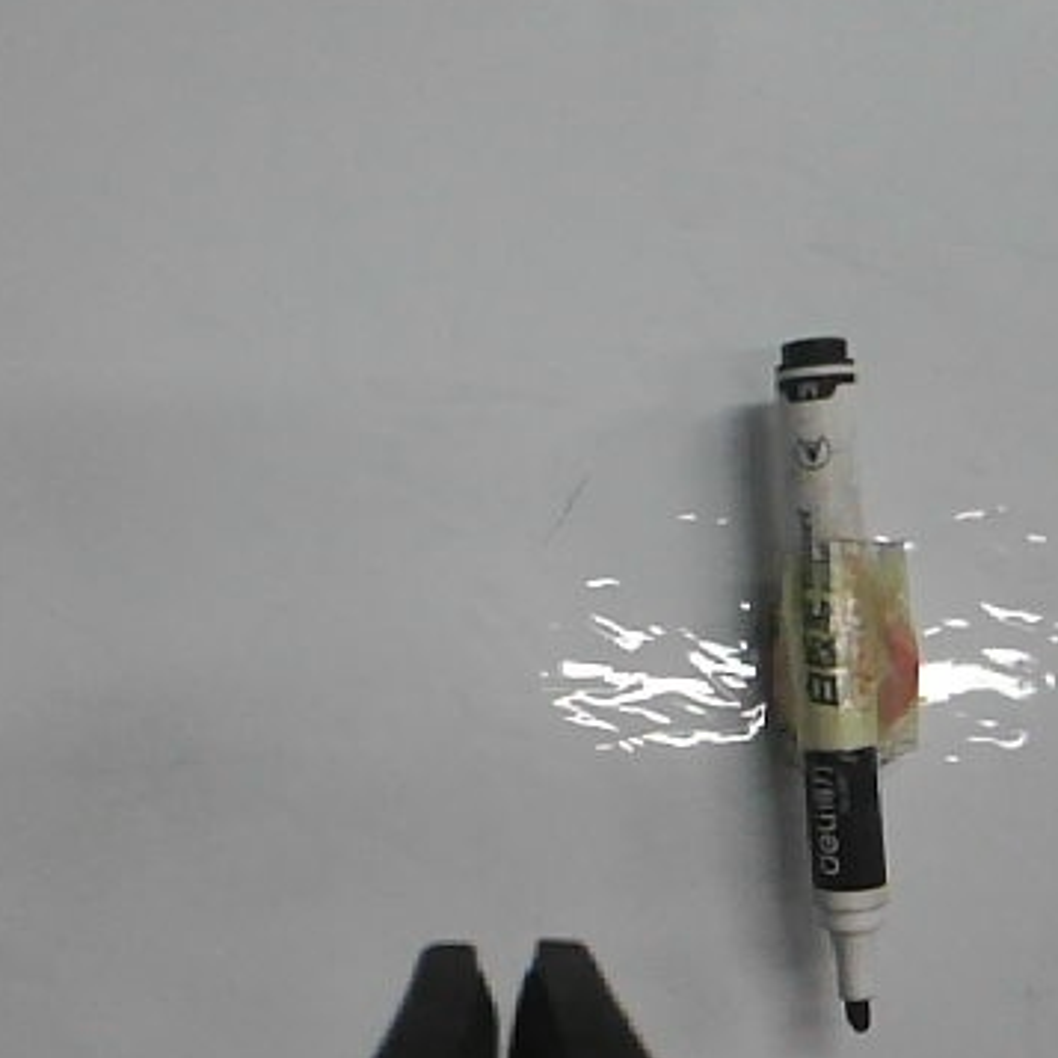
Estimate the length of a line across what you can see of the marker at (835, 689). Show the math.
Physical size: about 13.6 cm
Opposite edges: (810, 338), (861, 1030)
Size in the image = sqrt((861 - 810)^2 + (1030 - 338)^2) = 694 px
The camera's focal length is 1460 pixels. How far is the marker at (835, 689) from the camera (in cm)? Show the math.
Distance from the camera = focal length * physical size / size in the image = 1460 * 13.6 / 694 = 28.6 cm
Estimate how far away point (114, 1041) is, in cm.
30.3
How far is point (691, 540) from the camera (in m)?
0.307
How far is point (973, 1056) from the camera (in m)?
0.313
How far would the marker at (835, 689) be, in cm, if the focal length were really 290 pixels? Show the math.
Distance from the camera = focal length * physical size / size in the image = 290 * 13.6 / 694 = 5.7 cm
